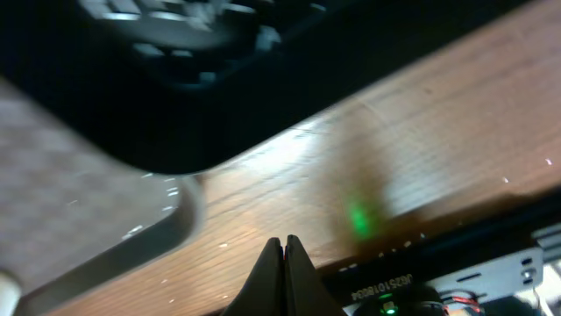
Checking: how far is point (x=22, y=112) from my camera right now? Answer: Depth: 4.4 inches.
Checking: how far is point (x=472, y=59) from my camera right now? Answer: Depth: 4.6 inches.
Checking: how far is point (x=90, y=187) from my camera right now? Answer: Depth: 5.6 inches.
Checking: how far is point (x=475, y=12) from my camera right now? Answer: Depth: 4.1 inches.
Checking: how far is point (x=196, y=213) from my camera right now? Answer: Depth: 6.2 inches.
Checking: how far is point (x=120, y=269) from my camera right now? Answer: Depth: 7.3 inches.
